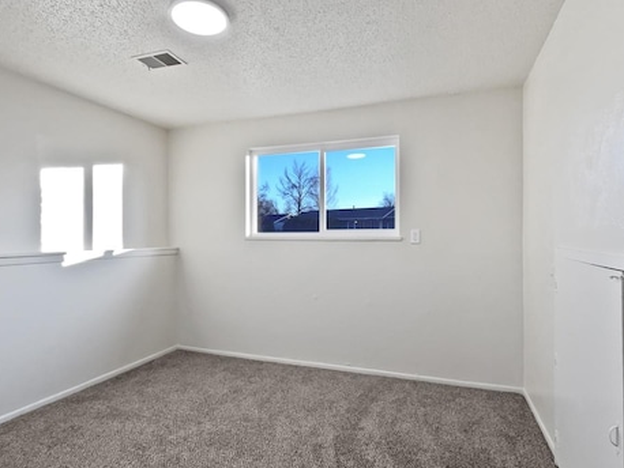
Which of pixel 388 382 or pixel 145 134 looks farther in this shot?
pixel 145 134

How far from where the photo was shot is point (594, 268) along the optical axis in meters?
1.29

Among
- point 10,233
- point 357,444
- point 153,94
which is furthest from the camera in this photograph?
point 153,94

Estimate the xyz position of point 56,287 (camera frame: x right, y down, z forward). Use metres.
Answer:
(-1.91, 0.40, 2.65)

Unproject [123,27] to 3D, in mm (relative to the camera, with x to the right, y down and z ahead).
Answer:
(-1032, -1134, 1907)

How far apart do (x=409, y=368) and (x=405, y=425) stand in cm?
78

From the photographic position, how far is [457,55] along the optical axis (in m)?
2.21

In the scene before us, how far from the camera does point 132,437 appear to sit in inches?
84.5

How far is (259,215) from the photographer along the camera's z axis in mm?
3585

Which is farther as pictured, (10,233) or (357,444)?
(10,233)

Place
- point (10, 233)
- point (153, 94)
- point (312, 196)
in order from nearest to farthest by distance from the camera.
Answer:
point (10, 233)
point (153, 94)
point (312, 196)

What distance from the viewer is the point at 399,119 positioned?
2994 millimetres

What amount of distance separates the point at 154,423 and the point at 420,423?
1.71m

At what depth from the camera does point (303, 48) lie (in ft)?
6.97

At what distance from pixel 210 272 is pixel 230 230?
1.65 ft

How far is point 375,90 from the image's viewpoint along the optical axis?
2767mm

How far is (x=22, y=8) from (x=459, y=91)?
9.34 feet

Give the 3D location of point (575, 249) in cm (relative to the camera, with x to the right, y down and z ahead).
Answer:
(117, 7, 152)

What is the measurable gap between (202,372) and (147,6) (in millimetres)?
2772

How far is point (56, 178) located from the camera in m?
2.71

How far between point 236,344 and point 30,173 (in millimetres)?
2250

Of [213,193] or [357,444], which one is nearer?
[357,444]

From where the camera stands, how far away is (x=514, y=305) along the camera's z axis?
2703 mm
